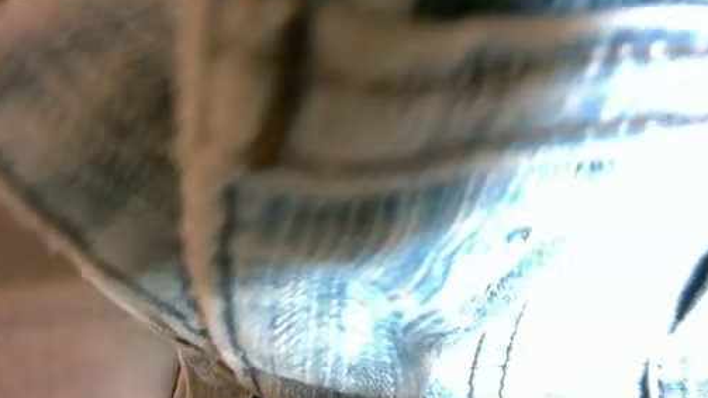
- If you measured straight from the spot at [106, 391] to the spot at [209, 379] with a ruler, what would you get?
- 2.3 cm.
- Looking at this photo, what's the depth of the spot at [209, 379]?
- 9.9 cm.
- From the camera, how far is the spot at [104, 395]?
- 9.8 cm.
